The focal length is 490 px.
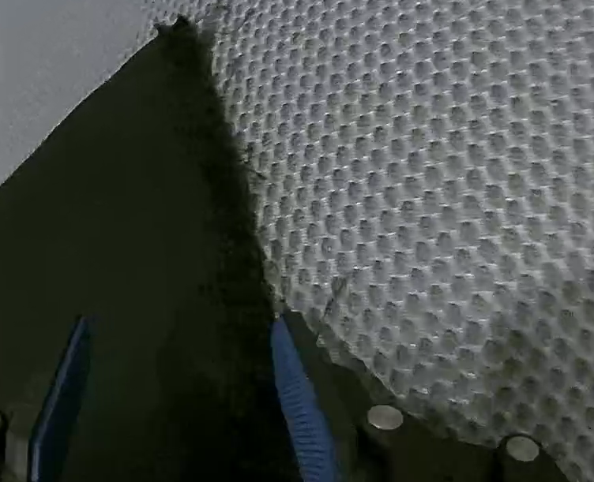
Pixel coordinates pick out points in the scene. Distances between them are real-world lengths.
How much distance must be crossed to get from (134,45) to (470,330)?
0.171m

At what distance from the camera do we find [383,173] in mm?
122

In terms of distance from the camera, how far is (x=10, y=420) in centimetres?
7.3

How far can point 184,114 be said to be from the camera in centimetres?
15.5

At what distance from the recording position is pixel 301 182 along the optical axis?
13.4 centimetres

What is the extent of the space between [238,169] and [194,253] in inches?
1.13

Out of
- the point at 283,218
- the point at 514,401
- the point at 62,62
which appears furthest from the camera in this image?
the point at 62,62

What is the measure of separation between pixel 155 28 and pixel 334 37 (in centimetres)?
8.8

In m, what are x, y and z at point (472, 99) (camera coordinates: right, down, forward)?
(0.045, -0.033, 0.112)

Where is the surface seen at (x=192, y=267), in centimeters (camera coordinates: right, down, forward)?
(-3.1, 0.8, 14.2)

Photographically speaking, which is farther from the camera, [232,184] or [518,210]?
[232,184]

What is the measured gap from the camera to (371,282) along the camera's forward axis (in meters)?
0.119

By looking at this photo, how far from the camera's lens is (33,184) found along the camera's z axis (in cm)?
20.4

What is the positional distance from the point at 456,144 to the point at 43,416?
0.351 ft

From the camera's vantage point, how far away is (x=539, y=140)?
102 mm

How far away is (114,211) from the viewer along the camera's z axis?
0.167m

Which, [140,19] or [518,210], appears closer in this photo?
[518,210]

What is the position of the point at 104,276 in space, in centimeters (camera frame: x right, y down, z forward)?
(-6.8, 1.3, 16.3)

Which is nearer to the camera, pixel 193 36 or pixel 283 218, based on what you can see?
pixel 283 218

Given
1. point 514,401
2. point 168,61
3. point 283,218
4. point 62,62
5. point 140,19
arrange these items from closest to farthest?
point 514,401 → point 283,218 → point 168,61 → point 140,19 → point 62,62

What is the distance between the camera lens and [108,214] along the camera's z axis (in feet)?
0.552

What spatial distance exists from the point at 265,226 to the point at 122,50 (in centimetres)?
11.6

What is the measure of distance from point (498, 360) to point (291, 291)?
5.7cm
